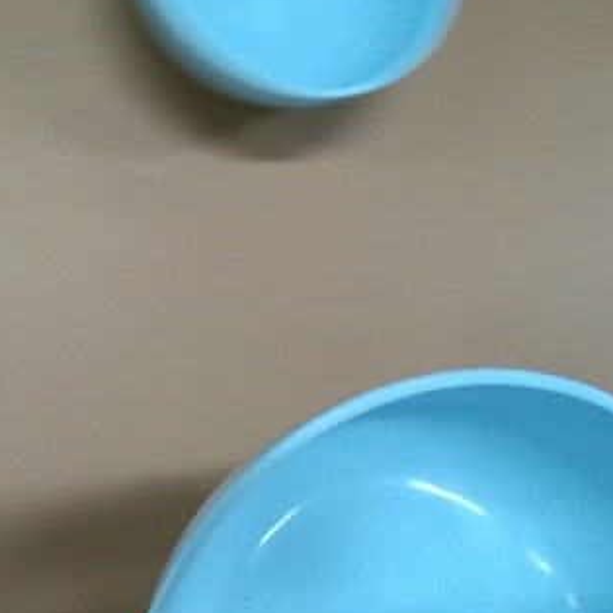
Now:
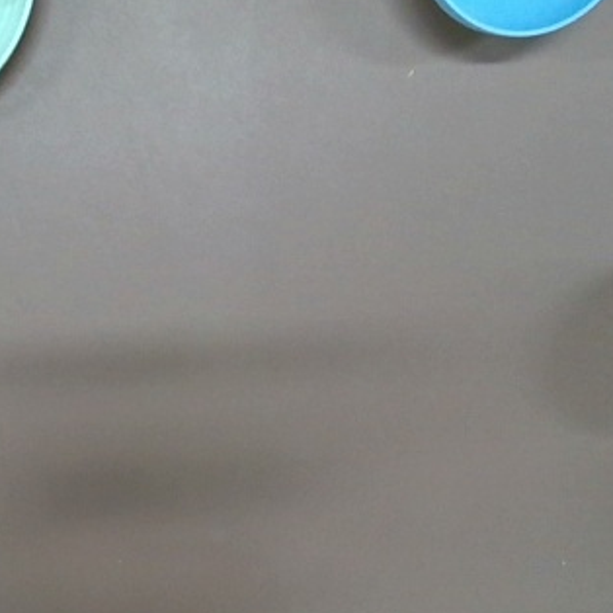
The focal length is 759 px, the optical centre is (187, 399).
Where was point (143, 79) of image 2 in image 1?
out of view
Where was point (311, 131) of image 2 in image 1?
out of view
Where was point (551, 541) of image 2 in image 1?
out of view
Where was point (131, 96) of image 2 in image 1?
out of view
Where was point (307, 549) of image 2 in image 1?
out of view
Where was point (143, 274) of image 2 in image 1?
out of view
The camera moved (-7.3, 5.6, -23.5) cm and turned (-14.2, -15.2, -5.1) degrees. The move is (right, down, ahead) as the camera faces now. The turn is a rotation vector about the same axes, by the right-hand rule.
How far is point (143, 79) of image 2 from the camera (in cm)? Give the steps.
Match in image 1: out of view, so can't triangulate
Estimated depth ≈ 49.8 cm
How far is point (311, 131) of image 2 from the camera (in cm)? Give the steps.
Match in image 1: out of view, so can't triangulate
Estimated depth ≈ 51.0 cm
